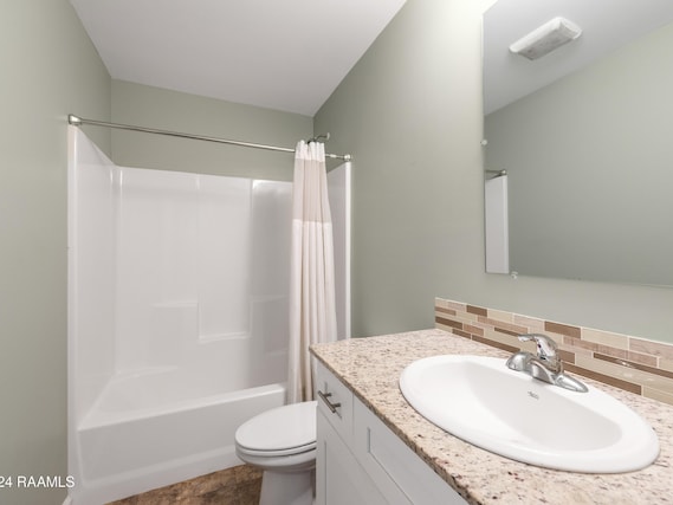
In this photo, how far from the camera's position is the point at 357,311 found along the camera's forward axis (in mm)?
1920

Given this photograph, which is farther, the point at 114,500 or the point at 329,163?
the point at 329,163

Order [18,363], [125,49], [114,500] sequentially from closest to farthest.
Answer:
[18,363] < [114,500] < [125,49]

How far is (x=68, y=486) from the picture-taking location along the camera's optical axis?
1401 mm

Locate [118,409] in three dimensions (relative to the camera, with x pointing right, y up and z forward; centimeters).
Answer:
(-133, -97, 187)

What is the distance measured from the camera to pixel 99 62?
6.30 ft

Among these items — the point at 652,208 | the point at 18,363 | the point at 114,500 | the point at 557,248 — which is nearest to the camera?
the point at 652,208

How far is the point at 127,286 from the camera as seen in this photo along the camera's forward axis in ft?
7.07

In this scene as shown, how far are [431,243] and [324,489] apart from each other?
974mm

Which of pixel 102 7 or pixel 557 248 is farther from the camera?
pixel 102 7

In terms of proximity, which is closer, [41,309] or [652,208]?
[652,208]

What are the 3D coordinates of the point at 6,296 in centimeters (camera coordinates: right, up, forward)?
(-107, -14, 100)

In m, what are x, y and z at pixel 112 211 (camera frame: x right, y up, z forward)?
(-1.53, 0.28, 2.09)

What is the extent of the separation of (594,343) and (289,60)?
2110 mm

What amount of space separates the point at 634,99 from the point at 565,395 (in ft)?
2.29

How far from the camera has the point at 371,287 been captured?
1761 millimetres

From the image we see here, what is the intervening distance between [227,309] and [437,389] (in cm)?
198

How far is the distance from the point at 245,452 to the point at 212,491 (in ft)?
1.97

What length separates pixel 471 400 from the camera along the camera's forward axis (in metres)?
0.80

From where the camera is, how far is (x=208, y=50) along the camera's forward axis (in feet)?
5.99

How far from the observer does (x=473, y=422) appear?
0.72 meters

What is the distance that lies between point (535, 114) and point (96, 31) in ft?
7.37

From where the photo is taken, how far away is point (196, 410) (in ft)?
5.19
